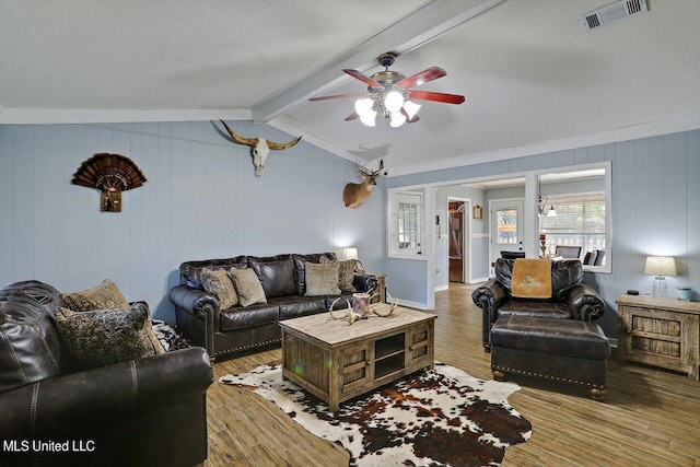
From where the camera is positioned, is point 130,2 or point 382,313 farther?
point 382,313

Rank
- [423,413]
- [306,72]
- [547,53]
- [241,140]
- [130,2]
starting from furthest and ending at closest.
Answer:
[241,140] > [306,72] > [547,53] > [423,413] > [130,2]

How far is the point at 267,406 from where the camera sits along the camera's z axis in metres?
2.68

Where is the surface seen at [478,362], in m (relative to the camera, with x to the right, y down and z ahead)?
(1.29, 1.29, 3.54)

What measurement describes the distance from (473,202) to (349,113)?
5.43 metres

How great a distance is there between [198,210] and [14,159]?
1.74 metres

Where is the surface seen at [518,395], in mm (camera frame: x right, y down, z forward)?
(1346, 1289, 2816)

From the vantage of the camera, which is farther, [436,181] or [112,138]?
[436,181]

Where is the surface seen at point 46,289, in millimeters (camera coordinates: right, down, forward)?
(-2010, 369, 2342)

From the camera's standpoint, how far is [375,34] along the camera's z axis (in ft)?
9.43

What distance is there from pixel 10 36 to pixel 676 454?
4756mm

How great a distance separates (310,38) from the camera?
2854 mm

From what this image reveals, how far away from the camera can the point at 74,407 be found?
149 centimetres

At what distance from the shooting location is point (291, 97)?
3998 mm

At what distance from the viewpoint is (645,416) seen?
8.21 feet

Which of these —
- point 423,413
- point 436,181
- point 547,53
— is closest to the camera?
point 423,413

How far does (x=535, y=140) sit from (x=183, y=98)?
4.28 m

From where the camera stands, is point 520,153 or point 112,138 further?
point 520,153

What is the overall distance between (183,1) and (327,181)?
374 cm

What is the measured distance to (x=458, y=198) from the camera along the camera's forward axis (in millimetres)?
8609

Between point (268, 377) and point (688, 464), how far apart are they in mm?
2909

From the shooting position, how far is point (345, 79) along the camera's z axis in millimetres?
3375

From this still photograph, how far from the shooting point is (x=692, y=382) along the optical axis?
307cm
